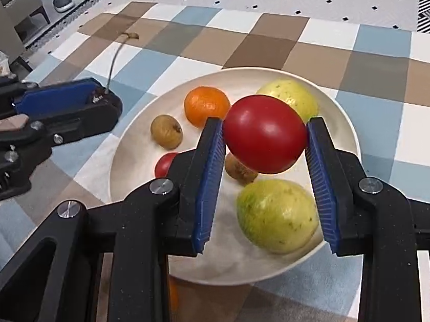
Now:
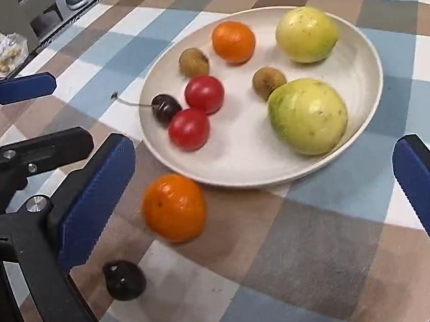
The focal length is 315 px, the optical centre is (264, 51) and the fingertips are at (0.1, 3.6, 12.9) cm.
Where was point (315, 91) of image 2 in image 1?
[285, 198]
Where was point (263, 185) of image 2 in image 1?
[231, 287]
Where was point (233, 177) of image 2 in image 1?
[203, 273]
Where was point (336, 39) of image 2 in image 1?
[315, 117]
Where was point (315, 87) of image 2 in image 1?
[285, 194]
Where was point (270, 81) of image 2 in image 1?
[242, 169]
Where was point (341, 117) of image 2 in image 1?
[311, 224]
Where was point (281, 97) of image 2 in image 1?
[250, 202]
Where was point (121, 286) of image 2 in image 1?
out of view
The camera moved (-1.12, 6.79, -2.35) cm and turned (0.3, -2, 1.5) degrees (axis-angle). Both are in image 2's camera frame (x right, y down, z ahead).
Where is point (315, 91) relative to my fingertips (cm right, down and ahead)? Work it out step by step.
Same point in image 1: (285, 198)
Lens distortion: too large to triangulate
Depth ~ 20.5 cm
Right of the camera = (x - centre x) * depth / focal length = (315 - 264) * 20.5 / 315 = 3.3 cm
Down from the camera = (y - centre y) * depth / focal length = (91 - 51) * 20.5 / 315 = 2.6 cm
Offset = (right, down, depth) - fingertips = (3.3, 2.6, 20.5) - (0.1, 3.6, 12.9) = (3.2, -1.0, 7.6) cm
If I closed now, would that point be between the fingertips? no
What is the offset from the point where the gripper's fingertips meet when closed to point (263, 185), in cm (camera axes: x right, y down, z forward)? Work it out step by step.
Same point in image 1: (231, 287)
Lens distortion: too large to triangulate
Depth ~ 18.6 cm
Right of the camera ~ -0.1 cm
Down from the camera ~ 8.5 cm
Offset = (right, down, depth) - fingertips = (-0.1, 8.5, 18.6) - (0.1, 3.6, 12.9) = (-0.2, 4.9, 5.7) cm
If I closed now, would that point be between the fingertips? no
